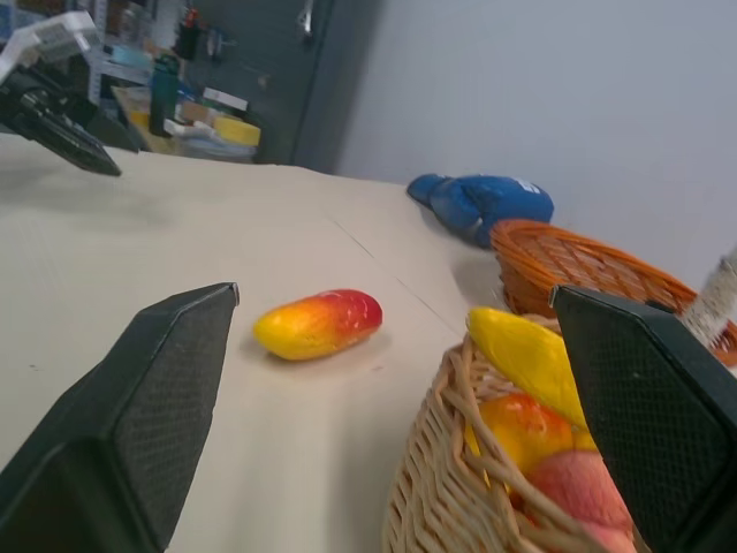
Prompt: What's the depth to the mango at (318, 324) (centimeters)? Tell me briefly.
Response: In this image, the depth of the mango at (318, 324) is roughly 32.6 centimeters.

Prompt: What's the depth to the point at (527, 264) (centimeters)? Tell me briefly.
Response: In this image, the depth of the point at (527, 264) is roughly 46.7 centimeters.

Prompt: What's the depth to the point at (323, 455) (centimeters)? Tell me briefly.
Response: In this image, the depth of the point at (323, 455) is roughly 27.1 centimeters.

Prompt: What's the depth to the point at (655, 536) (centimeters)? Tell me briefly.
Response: In this image, the depth of the point at (655, 536) is roughly 6.6 centimeters.

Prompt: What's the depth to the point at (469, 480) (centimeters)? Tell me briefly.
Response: In this image, the depth of the point at (469, 480) is roughly 15.5 centimeters.

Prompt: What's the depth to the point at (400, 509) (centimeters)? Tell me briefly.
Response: In this image, the depth of the point at (400, 509) is roughly 21.6 centimeters.

